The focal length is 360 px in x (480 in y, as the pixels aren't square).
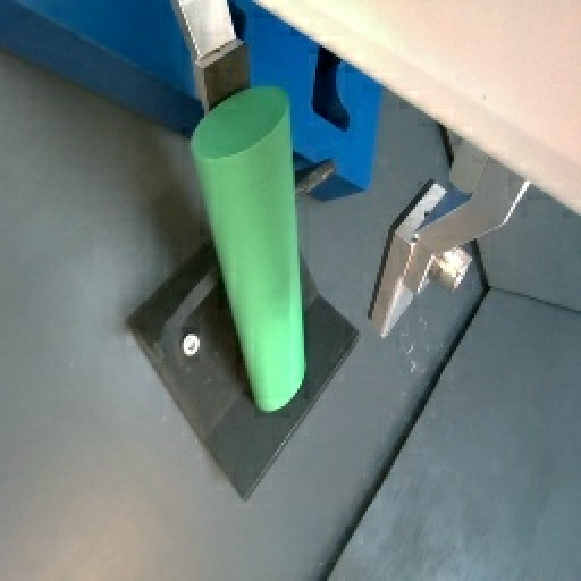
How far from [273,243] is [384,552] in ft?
0.825

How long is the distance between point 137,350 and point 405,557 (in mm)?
255

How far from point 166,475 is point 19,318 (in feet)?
0.359

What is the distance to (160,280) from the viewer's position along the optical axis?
221mm

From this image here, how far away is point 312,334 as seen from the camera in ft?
0.869

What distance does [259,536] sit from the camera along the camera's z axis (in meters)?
0.266

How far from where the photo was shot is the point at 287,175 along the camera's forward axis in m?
0.145

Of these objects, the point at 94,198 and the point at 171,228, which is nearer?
the point at 94,198

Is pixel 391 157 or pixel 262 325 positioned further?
pixel 391 157

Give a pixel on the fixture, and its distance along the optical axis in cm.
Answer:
(223, 386), 23.9 cm

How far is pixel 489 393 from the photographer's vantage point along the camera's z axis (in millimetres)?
362

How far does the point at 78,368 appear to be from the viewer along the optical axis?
198mm

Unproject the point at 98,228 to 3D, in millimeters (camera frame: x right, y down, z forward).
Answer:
(-106, -27, 202)

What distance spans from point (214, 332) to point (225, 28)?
0.464 ft

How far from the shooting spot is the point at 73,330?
197mm

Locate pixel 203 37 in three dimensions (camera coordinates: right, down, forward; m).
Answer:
(-0.029, -0.069, 0.128)

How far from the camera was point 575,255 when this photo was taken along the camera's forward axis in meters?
0.382

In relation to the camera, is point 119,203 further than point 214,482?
No
